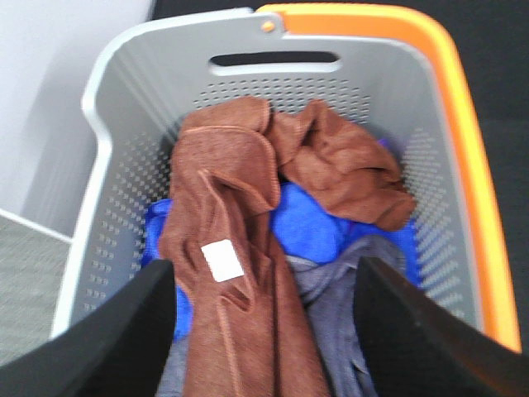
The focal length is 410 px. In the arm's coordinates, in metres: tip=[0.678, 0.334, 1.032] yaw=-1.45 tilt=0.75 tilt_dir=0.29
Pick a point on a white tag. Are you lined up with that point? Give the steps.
White tag: at (222, 260)
Going straight down, the gripper lands at: (298, 319)
Error right in the picture ≈ -0.049 m
Error up in the picture ≈ 0.036 m
Picture right, in the arm's axes = (cos(yaw), sin(yaw)) = (cos(-1.45), sin(-1.45)) = (0.121, -0.993)
Picture up, in the arm's axes = (-sin(yaw), cos(yaw)) = (0.993, 0.121)
Move = error right × picture right + error up × picture up = -0.049 × (0.121, -0.993) + 0.036 × (0.993, 0.121) = (0.030, 0.053) m
New position = tip + move = (0.678, 0.334) + (0.030, 0.053) = (0.708, 0.387) m
Distance to move = √(0.030² + 0.053²) = 0.061 m
Lined up (within 0.02 m)? 0.061 ≥ 0.02, so no
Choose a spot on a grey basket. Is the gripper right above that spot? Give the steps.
Grey basket: at (99, 132)
Going straight down, the gripper lands at: (298, 319)
Error right in the picture ≈ -0.144 m
Error up in the picture ≈ 0.132 m
Picture right, in the arm's axes = (cos(yaw), sin(yaw)) = (cos(-1.45), sin(-1.45)) = (0.121, -0.993)
Picture up, in the arm's axes = (-sin(yaw), cos(yaw)) = (0.993, 0.121)
Move = error right × picture right + error up × picture up = -0.144 × (0.121, -0.993) + 0.132 × (0.993, 0.121) = (0.114, 0.159) m
New position = tip + move = (0.678, 0.334) + (0.114, 0.159) = (0.792, 0.493) m
Distance to move = √(0.114² + 0.159²) = 0.196 m
Lined up (within 0.02 m)? 0.196 ≥ 0.02, so no
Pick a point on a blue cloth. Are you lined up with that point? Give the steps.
Blue cloth: at (309, 224)
Going straight down, the gripper lands at: (298, 319)
Error right in the picture ≈ 0.011 m
Error up in the picture ≈ 0.082 m
Picture right, in the arm's axes = (cos(yaw), sin(yaw)) = (cos(-1.45), sin(-1.45)) = (0.121, -0.993)
Picture up, in the arm's axes = (-sin(yaw), cos(yaw)) = (0.993, 0.121)
Move = error right × picture right + error up × picture up = 0.011 × (0.121, -0.993) + 0.082 × (0.993, 0.121) = (0.083, -0.001) m
New position = tip + move = (0.678, 0.334) + (0.083, -0.001) = (0.761, 0.333) m
Distance to move = √(0.083² + (-0.001)²) = 0.083 m
Lined up (within 0.02 m)? 0.083 ≥ 0.02, so no
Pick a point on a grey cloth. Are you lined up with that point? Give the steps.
Grey cloth: at (334, 289)
Going straight down, the gripper lands at: (298, 319)
Error right in the picture ≈ 0.029 m
Error up in the picture ≈ 0.025 m
Picture right, in the arm's axes = (cos(yaw), sin(yaw)) = (cos(-1.45), sin(-1.45)) = (0.121, -0.993)
Picture up, in the arm's axes = (-sin(yaw), cos(yaw)) = (0.993, 0.121)
Move = error right × picture right + error up × picture up = 0.029 × (0.121, -0.993) + 0.025 × (0.993, 0.121) = (0.028, -0.026) m
New position = tip + move = (0.678, 0.334) + (0.028, -0.026) = (0.706, 0.308) m
Distance to move = √(0.028² + (-0.026)²) = 0.038 m
Lined up (within 0.02 m)? 0.038 ≥ 0.02, so no
